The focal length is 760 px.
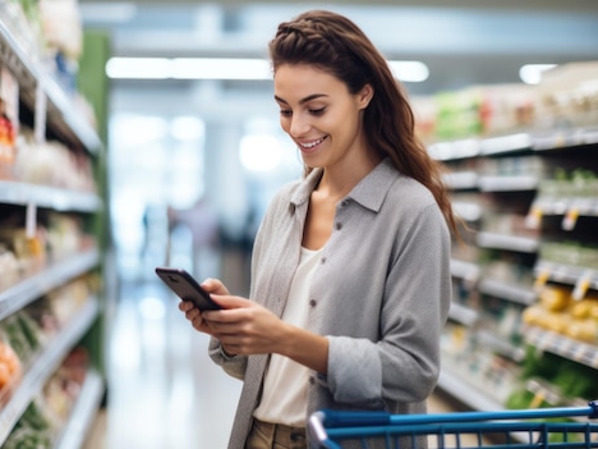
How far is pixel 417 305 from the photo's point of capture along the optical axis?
5.31 feet

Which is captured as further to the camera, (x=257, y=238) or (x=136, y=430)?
(x=136, y=430)

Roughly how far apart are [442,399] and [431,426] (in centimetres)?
476

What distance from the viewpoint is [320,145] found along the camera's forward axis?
1782mm

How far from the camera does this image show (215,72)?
11583mm

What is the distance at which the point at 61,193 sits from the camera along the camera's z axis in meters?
3.67

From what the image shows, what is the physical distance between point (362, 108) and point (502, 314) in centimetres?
401

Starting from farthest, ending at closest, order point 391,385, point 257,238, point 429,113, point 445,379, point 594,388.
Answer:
point 429,113
point 445,379
point 594,388
point 257,238
point 391,385

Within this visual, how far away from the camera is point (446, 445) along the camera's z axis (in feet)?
14.0

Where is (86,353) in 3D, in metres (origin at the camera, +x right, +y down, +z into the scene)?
(-1.51, 0.92, 5.32)

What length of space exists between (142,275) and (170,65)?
381cm

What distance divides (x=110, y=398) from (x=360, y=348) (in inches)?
182

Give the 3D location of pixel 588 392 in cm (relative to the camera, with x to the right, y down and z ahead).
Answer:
(145, 84, 388)

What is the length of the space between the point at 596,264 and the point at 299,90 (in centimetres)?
264

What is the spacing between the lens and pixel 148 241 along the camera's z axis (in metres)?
12.7

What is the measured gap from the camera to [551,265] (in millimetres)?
4243

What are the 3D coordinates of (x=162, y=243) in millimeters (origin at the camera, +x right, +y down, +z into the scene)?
(-2369, 334, 13124)

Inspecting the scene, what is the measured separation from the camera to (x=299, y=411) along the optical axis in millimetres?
1734

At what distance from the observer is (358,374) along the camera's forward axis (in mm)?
1557

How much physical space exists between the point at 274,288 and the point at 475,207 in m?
4.41

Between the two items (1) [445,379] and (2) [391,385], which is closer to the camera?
(2) [391,385]

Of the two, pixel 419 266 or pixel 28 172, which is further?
pixel 28 172

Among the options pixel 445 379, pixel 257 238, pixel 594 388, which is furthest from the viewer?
pixel 445 379
